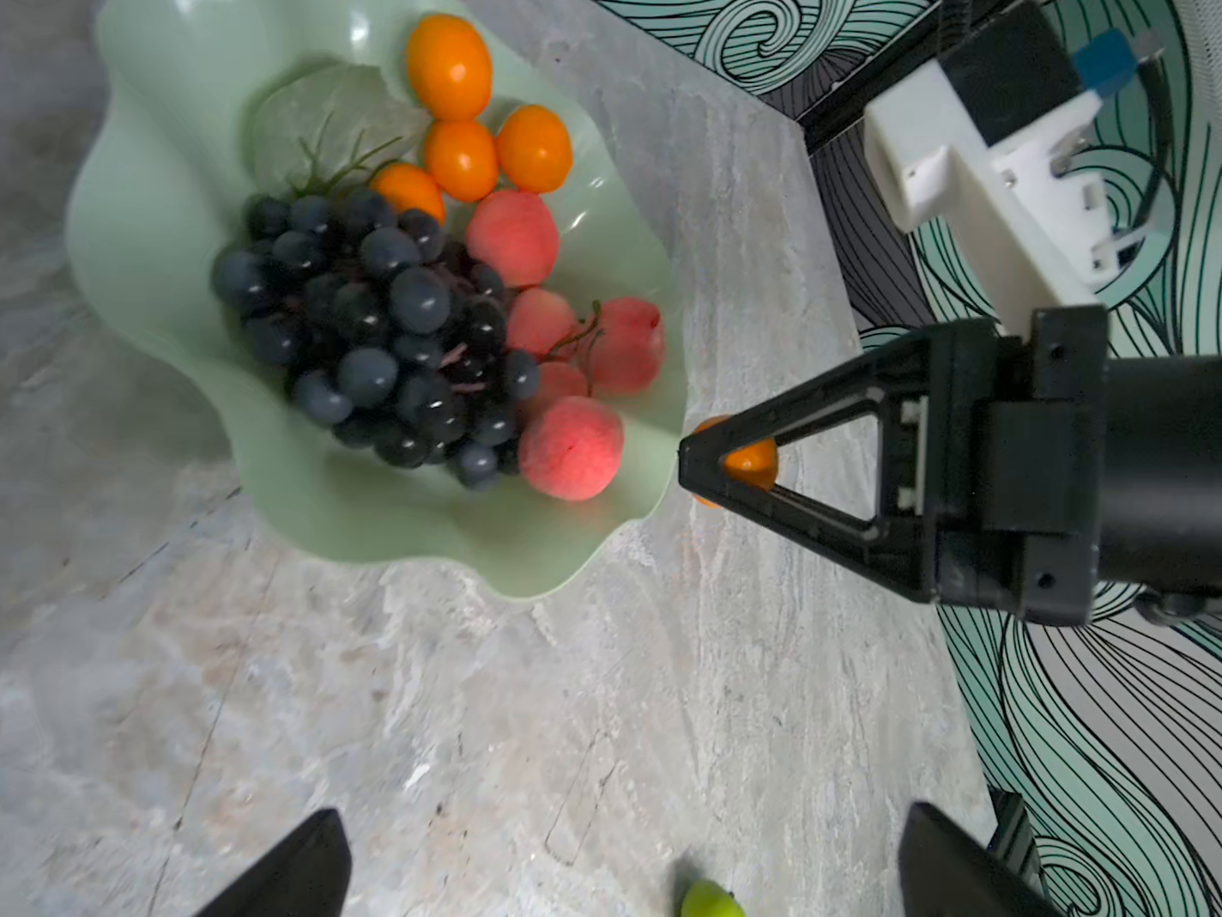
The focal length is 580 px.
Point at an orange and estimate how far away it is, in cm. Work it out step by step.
Position in the image: (446, 55)
Opposite edges: (407, 66), (491, 66)
Apparent size = 491 - 407 = 84 px
Actual size ≈ 3.2 cm
Depth = focal length × actual size / apparent size = 580 × 3.2 / 84 = 22.1 cm
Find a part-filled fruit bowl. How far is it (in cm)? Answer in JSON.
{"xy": [287, 141], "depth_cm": 20.4}
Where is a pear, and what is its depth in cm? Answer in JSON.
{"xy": [710, 913], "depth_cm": 27.8}
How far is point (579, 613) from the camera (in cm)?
29.2
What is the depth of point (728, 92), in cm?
52.8
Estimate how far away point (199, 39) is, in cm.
17.6
